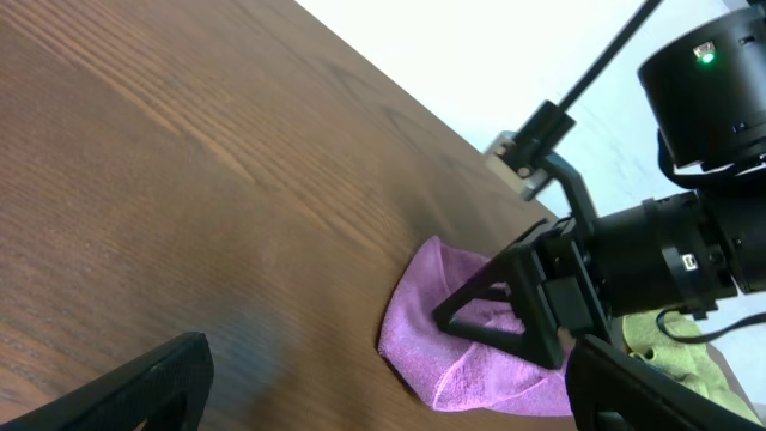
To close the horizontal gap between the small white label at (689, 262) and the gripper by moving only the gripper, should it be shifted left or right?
right

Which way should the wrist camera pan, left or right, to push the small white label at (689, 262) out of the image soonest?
left

